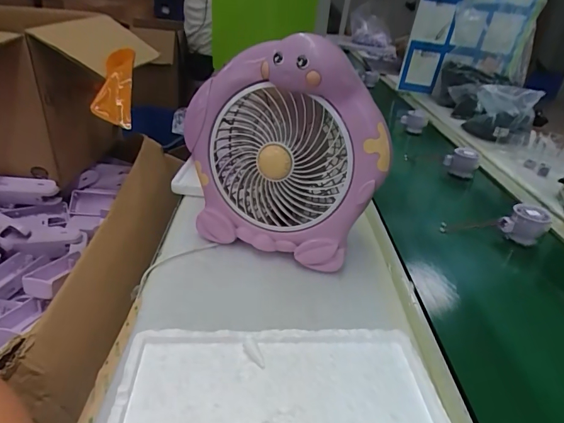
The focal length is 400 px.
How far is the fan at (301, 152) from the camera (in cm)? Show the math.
Edges: (311, 33), (313, 270)
Real size ≈ 30.6 cm
Apparent size = √((313 - 311)² + (270 - 33)²) = 237 px
Depth = focal length × real size / apparent size = 400 × 30.6 / 237 = 51.6 cm
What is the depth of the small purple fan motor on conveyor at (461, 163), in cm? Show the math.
Edges: (442, 163), (479, 163)
Real size ≈ 8.0 cm
Apparent size = 479 - 442 = 37 px
Depth = focal length × real size / apparent size = 400 × 8.0 / 37 = 86.5 cm
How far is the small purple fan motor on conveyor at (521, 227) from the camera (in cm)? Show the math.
Edges: (508, 239), (541, 206)
Real size ≈ 7.5 cm
Apparent size = √((541 - 508)² + (239 - 206)²) = 47 px
Depth = focal length × real size / apparent size = 400 × 7.5 / 47 = 63.8 cm
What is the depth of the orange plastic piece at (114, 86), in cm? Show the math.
Edges: (127, 48), (122, 128)
Real size ≈ 11.8 cm
Apparent size = √((127 - 122)² + (128 - 48)²) = 80 px
Depth = focal length × real size / apparent size = 400 × 11.8 / 80 = 59.0 cm
